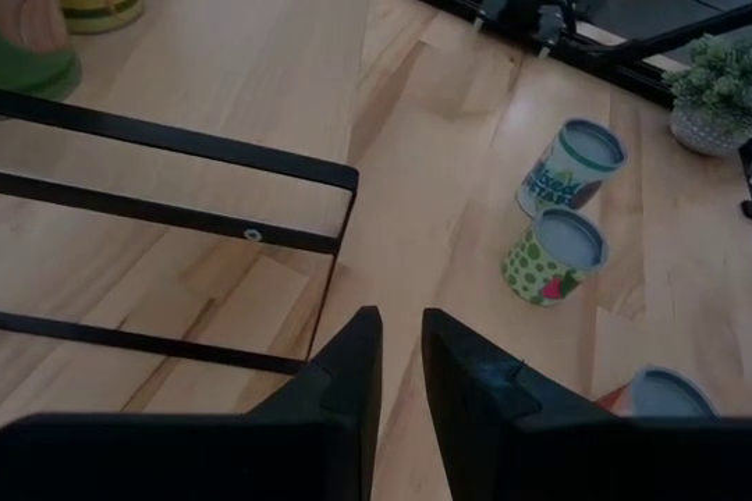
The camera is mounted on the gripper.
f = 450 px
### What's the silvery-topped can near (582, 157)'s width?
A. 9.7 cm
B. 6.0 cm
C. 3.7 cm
B

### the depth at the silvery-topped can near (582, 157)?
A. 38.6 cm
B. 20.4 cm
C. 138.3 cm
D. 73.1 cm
A

